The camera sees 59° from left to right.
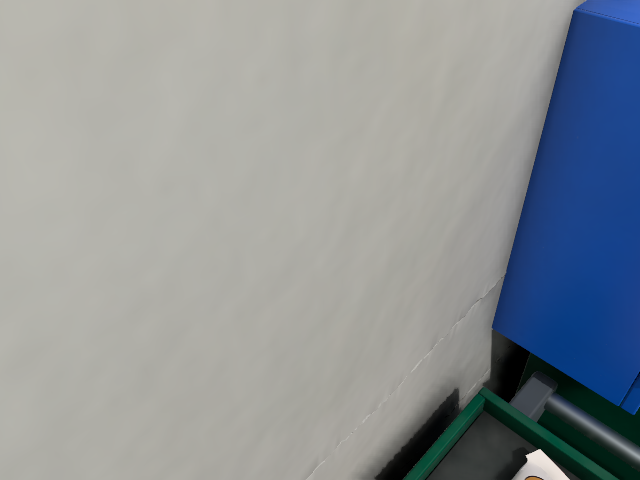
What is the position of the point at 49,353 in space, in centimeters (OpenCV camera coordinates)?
(-9.5, 4.0, 19.9)

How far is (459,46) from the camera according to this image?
30.3 centimetres

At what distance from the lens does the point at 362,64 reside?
250 millimetres

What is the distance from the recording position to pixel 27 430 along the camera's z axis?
208 mm

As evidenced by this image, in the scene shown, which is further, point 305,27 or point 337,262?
point 337,262

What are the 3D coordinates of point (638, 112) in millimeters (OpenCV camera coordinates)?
(223, -89, 394)

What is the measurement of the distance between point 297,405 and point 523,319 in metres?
0.323

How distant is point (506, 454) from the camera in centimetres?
56.3

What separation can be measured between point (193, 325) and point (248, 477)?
6.35 inches

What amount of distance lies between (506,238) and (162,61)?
415 millimetres

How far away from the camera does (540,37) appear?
37.2 cm

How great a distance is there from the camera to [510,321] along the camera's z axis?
60.8 cm

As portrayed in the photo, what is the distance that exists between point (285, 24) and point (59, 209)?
0.102m

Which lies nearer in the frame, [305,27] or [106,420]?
[305,27]

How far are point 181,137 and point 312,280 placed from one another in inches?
5.16

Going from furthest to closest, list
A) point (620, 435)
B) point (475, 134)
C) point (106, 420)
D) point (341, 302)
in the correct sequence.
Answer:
point (620, 435), point (475, 134), point (341, 302), point (106, 420)

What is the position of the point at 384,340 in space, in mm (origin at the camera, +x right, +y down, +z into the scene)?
(48, 75, 422)

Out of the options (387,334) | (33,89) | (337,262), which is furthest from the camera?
(387,334)

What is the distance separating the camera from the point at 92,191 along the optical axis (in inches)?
7.11

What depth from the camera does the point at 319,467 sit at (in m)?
0.448

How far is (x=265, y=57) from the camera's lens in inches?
8.15

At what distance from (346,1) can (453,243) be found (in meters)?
0.247

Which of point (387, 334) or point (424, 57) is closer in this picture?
point (424, 57)
